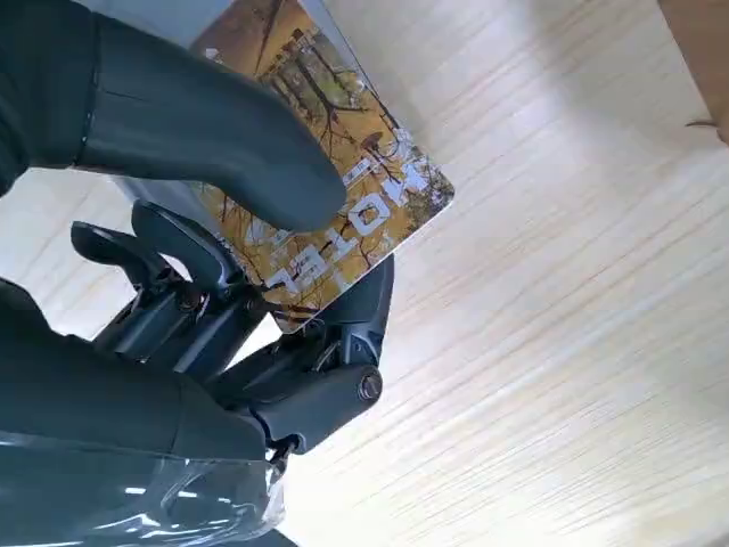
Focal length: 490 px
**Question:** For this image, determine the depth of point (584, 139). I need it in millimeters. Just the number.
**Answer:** 190

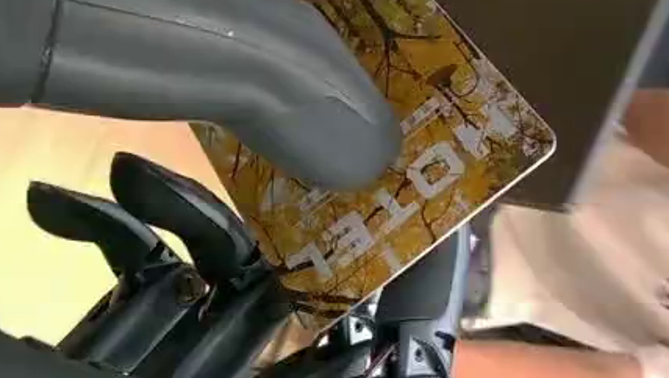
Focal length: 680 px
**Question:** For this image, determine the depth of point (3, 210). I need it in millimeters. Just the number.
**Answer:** 371

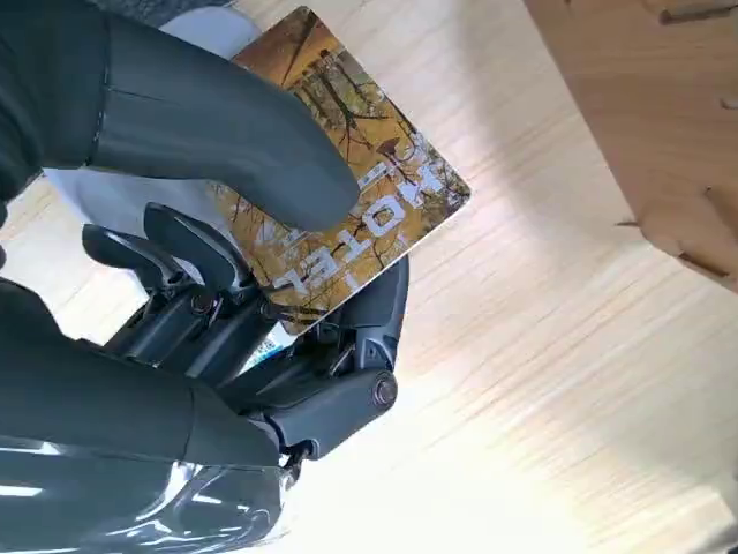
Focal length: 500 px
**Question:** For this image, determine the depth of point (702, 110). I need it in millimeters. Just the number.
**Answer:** 138

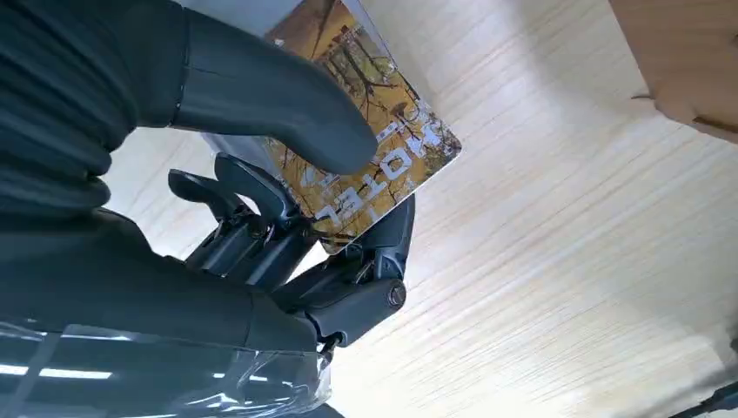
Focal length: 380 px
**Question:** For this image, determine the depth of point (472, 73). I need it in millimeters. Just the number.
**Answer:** 180

